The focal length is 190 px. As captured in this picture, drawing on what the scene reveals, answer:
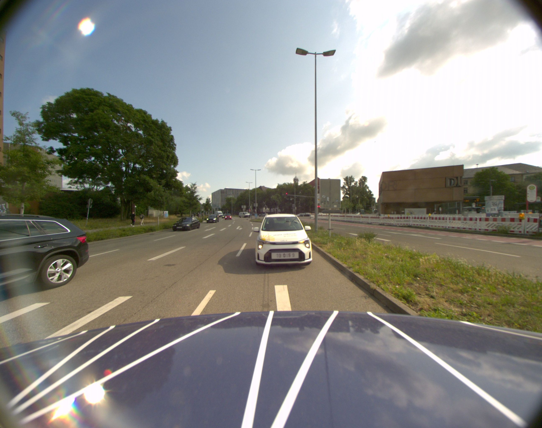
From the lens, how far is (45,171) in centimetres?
909

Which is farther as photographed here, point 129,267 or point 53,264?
point 129,267

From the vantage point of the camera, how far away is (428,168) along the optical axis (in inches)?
1021

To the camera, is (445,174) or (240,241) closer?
(240,241)

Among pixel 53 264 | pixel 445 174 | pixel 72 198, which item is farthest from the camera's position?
pixel 72 198

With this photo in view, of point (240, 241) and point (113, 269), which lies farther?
point (240, 241)

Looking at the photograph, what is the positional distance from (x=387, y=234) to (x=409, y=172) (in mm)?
18629

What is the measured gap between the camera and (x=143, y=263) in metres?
6.82

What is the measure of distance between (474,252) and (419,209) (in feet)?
77.2

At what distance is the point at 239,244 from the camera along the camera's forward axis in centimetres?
1027

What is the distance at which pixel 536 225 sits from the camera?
1023 centimetres

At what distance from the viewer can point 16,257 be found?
360 centimetres

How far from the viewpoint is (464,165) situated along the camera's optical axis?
2432 cm

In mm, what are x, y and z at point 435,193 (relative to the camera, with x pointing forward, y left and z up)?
(25654, -22006, 3013)

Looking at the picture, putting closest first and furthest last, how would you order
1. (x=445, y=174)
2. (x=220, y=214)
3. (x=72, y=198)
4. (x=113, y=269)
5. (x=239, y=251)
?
1. (x=113, y=269)
2. (x=239, y=251)
3. (x=445, y=174)
4. (x=72, y=198)
5. (x=220, y=214)

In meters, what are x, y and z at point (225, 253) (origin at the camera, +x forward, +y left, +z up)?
(8.14, 1.98, -1.58)

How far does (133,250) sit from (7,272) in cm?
642

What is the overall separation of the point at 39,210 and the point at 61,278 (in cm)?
3497

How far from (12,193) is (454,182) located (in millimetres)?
39086

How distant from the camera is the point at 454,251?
313 inches

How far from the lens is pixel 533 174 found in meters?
71.3

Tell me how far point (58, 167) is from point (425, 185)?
3605 cm

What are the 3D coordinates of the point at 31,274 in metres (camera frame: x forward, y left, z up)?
(3.78, 4.79, -1.15)
